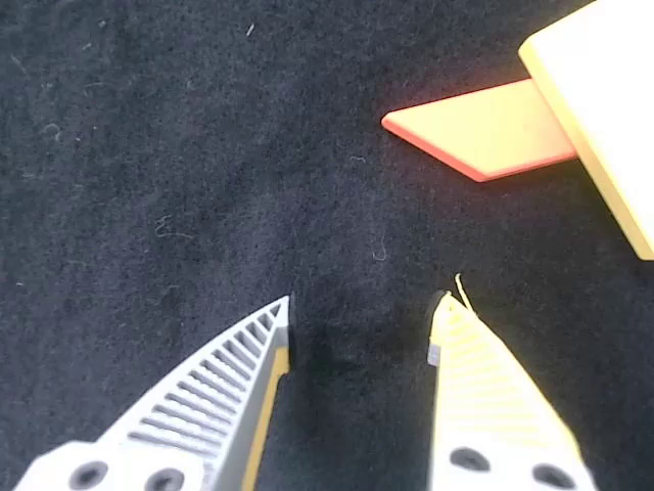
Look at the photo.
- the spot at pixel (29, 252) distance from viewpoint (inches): 5
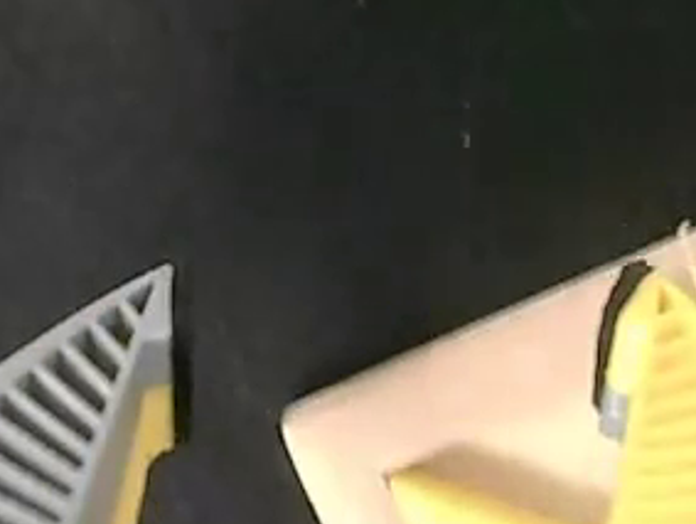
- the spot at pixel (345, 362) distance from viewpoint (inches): 6
